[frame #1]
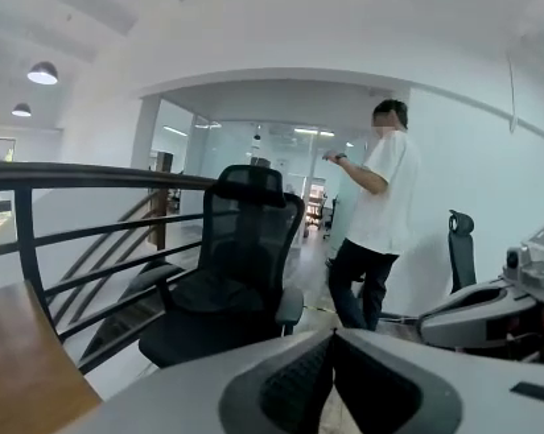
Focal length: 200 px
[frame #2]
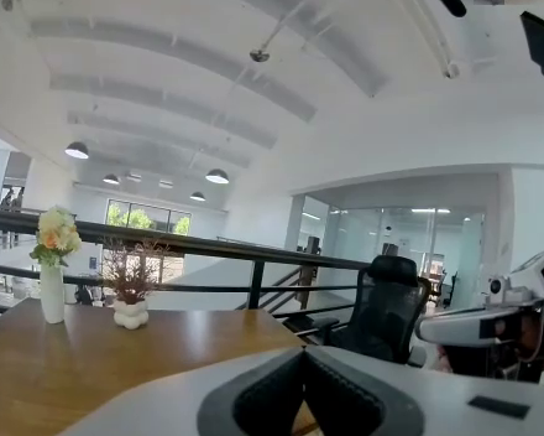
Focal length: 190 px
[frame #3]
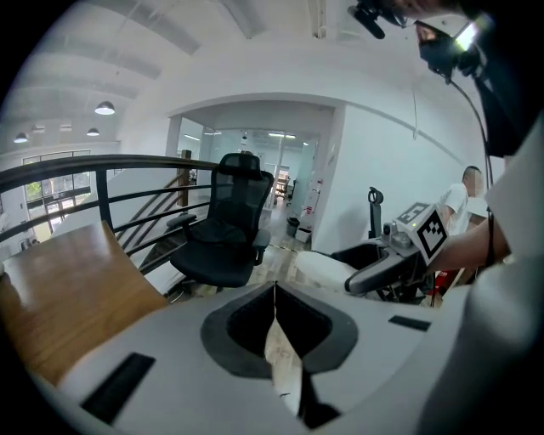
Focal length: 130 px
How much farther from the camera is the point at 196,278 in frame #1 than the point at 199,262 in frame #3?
0.28m
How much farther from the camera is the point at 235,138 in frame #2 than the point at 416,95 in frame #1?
3.69m
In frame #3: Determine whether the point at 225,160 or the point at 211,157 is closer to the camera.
the point at 225,160
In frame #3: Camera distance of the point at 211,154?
3.90m
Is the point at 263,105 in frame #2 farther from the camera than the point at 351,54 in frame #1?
yes
